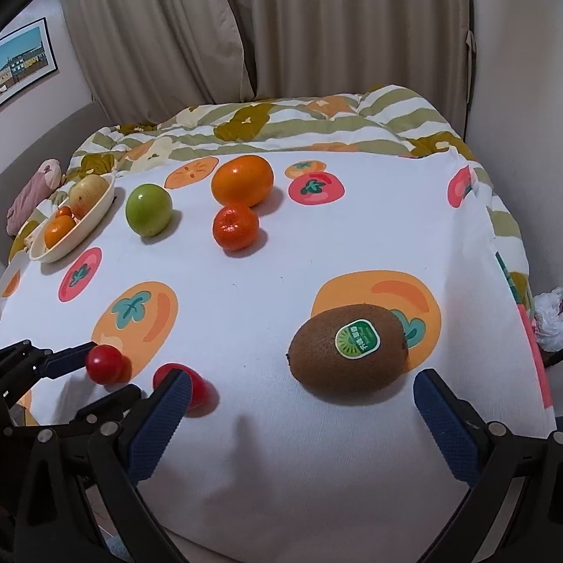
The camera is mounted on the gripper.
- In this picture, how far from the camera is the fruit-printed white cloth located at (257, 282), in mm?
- Somewhere near 200 millimeters.
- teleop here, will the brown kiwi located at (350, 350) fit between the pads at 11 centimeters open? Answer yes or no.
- Yes
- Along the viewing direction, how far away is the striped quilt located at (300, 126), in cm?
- Roughly 69.5 centimeters from the viewpoint.
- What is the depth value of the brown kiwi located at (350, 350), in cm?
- Maybe 12.2 centimeters.
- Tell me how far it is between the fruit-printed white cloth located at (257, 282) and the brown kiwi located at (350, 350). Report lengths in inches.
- roughly 4.0 inches
